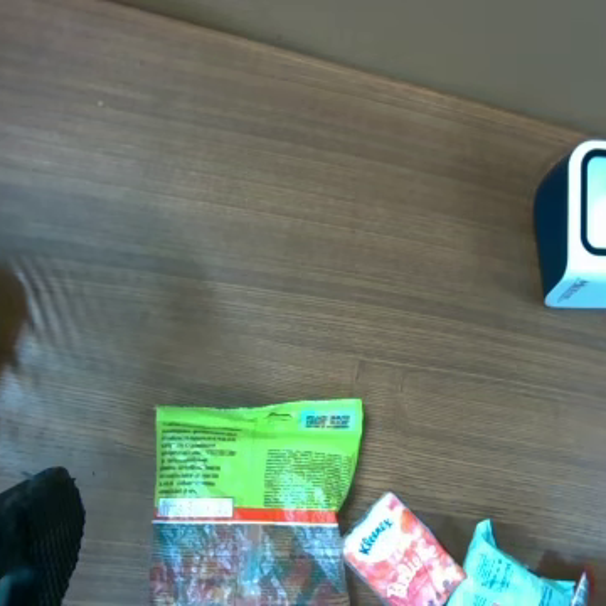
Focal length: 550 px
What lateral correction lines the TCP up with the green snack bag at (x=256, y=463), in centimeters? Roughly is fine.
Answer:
The left/right displacement of the green snack bag at (x=256, y=463) relative to the tool tip is 7 cm left.
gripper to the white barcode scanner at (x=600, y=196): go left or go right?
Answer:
The lateral correction needed for the white barcode scanner at (x=600, y=196) is to the right.
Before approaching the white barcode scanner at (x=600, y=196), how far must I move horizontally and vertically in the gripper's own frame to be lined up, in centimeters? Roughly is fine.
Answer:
The alignment correction needed for the white barcode scanner at (x=600, y=196) in the gripper's own frame is 19 cm right and 4 cm down.
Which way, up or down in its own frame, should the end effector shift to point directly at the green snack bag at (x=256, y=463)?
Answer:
In the gripper's own frame, pointing straight at the green snack bag at (x=256, y=463) requires the gripper to move down.
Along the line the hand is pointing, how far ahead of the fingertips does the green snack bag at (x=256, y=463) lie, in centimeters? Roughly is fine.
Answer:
The green snack bag at (x=256, y=463) lies ahead of the gripper tips, along the gripper axis, by 21 cm.
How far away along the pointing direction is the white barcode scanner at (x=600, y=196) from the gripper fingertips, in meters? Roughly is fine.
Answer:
Only counting the approach direction, the white barcode scanner at (x=600, y=196) is forward of the fingertip plane by 0.35 m.
